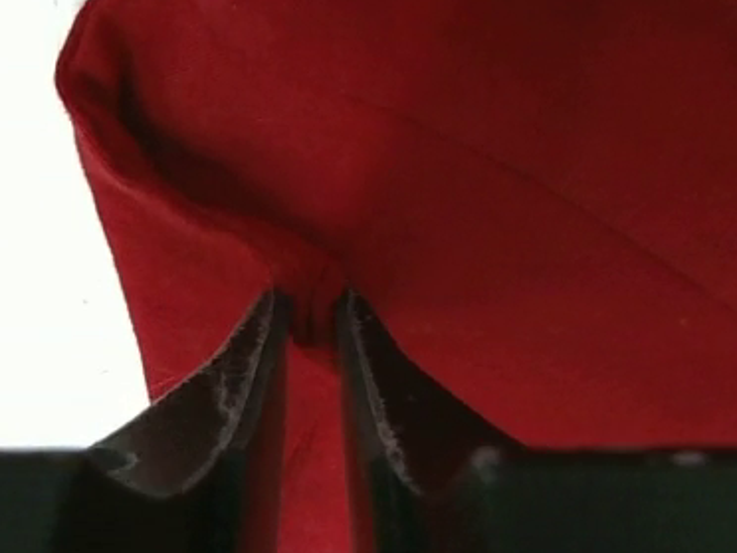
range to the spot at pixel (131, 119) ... 0.140 metres
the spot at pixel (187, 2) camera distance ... 0.126 metres
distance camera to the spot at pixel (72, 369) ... 0.178 metres
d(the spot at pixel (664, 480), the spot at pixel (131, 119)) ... 0.125 metres
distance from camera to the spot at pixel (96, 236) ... 0.156 metres
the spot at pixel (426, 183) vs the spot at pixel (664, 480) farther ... The spot at pixel (426, 183)
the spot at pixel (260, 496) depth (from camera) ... 0.089 metres
